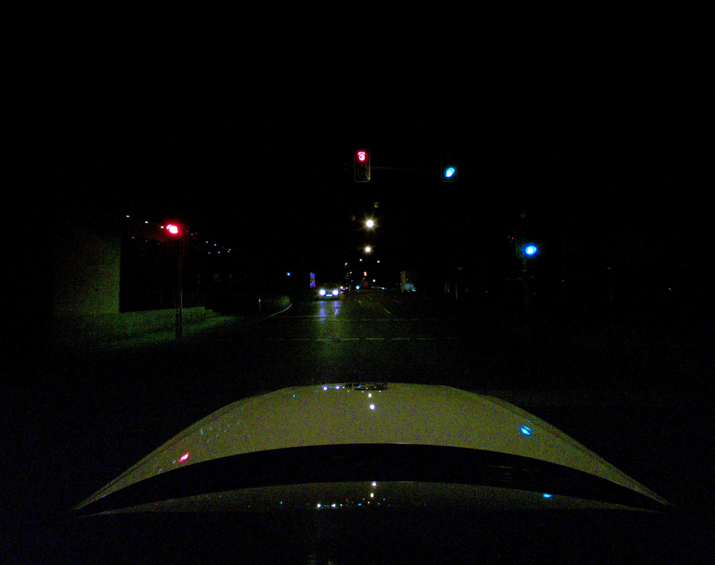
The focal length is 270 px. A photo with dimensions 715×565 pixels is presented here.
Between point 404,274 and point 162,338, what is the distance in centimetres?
2727

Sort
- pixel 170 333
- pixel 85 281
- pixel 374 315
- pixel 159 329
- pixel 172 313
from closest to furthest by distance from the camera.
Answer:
1. pixel 85 281
2. pixel 170 333
3. pixel 159 329
4. pixel 172 313
5. pixel 374 315

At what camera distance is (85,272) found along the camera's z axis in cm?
646

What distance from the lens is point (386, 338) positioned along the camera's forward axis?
7.33 meters

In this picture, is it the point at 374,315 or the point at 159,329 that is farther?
the point at 374,315

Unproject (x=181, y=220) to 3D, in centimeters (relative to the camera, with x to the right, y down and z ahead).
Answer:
(-625, -206, 924)

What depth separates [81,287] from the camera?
6.36 m

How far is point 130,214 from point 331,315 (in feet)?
27.0

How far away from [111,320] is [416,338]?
8.16 m

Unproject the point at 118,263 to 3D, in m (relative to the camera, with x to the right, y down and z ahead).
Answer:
(-6.67, -0.47, 7.31)

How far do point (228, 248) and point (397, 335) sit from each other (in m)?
7.99

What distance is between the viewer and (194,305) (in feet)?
34.4

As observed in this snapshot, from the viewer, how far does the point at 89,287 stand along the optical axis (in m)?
6.55

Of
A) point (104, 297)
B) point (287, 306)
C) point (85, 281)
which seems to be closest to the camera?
point (85, 281)

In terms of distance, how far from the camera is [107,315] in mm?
7002

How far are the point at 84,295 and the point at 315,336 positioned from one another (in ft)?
18.5

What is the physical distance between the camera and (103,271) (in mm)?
6908

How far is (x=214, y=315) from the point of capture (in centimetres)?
1176

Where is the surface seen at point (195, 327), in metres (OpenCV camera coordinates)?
(-5.78, 1.58, 9.28)

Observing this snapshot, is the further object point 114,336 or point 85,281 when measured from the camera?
point 114,336

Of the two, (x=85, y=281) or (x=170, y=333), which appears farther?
(x=170, y=333)

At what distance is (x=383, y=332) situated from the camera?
831cm

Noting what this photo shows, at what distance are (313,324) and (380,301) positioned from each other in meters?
12.5
